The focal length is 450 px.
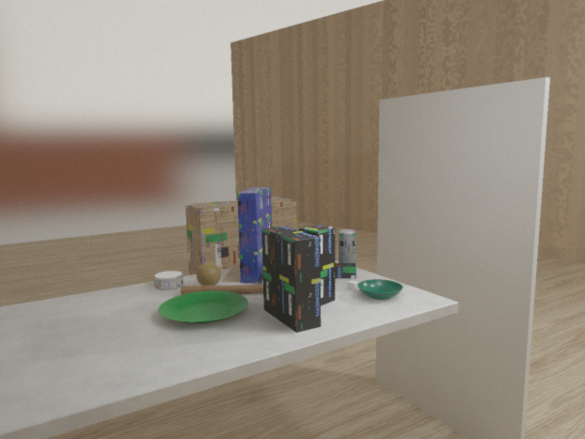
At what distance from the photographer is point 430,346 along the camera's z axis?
1.667 metres

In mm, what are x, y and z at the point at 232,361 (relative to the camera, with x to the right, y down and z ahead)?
(-113, 269, 859)

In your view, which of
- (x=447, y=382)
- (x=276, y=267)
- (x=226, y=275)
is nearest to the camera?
(x=276, y=267)

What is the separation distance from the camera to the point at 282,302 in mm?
1028

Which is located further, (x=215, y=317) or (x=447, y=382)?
(x=447, y=382)

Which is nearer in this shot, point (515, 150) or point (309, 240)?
point (309, 240)

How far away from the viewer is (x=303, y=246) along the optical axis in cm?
96.3

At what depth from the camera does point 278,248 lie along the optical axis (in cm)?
102.0

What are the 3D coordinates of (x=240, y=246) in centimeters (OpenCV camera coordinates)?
(-15.3, 8.1, 133.0)

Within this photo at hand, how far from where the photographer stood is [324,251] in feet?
3.710

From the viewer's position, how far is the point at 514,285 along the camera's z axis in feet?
4.440

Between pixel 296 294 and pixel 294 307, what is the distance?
3.1cm

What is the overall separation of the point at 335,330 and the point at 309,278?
0.422 ft

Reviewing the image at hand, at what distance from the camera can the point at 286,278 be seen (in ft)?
3.284

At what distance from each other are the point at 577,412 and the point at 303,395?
103.5 cm

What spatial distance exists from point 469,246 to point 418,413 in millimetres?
692

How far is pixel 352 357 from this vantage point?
7.103 feet
